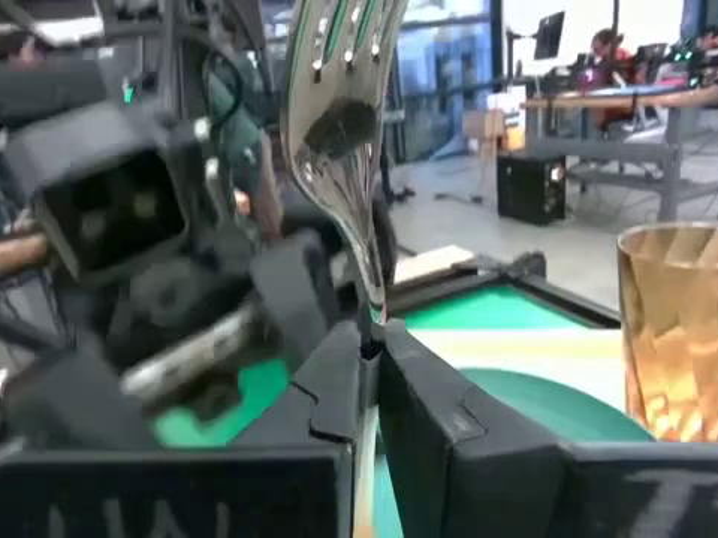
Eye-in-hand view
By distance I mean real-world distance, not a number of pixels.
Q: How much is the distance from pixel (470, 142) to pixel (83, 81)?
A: About 17.7 ft.
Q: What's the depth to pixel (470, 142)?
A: About 17.2 ft.
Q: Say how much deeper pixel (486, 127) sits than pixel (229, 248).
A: About 16.3 ft.
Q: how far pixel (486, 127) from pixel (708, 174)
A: About 7.6 ft.
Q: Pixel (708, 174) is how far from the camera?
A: About 10.4 ft.
